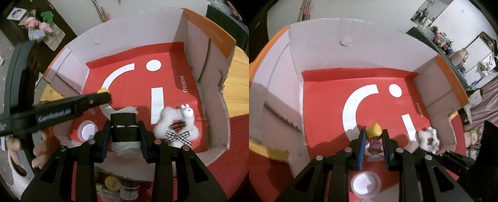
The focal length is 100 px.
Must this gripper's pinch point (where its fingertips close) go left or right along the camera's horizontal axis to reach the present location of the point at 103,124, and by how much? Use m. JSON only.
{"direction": "left", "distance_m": 0.036}

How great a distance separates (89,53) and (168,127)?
230 mm

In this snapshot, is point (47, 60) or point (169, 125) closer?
point (169, 125)

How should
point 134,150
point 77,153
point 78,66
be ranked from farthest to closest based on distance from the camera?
point 78,66
point 134,150
point 77,153

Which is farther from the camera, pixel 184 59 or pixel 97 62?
pixel 97 62

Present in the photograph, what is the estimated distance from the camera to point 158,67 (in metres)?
0.165

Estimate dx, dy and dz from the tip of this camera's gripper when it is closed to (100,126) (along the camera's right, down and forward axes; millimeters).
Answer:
(-43, 8, 31)

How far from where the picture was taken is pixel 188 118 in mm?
95

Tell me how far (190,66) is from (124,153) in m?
0.180

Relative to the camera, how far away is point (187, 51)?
147 mm

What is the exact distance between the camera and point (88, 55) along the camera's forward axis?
0.697 feet

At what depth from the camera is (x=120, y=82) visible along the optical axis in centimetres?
18.7

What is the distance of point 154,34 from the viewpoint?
0.142 m

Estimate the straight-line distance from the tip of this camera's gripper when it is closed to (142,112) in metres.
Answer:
0.037

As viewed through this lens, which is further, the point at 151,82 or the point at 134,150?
the point at 151,82

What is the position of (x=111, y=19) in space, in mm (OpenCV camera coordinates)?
(-23, -150, 128)

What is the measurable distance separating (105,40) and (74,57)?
0.311ft

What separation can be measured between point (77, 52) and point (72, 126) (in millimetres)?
183

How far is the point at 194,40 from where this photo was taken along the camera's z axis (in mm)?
103

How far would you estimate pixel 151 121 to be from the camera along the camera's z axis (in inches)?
5.20

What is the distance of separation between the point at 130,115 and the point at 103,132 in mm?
35

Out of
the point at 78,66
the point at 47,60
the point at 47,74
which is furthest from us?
the point at 47,60

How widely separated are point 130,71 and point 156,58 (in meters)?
0.061

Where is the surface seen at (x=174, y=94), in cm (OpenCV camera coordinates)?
(8.0, -1.0, 13.5)

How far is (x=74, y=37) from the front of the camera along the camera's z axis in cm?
106.0

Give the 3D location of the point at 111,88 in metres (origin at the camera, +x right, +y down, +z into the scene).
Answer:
(-0.025, -0.027, 0.190)

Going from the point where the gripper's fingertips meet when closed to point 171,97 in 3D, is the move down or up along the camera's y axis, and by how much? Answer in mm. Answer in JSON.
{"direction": "up", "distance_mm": 43}
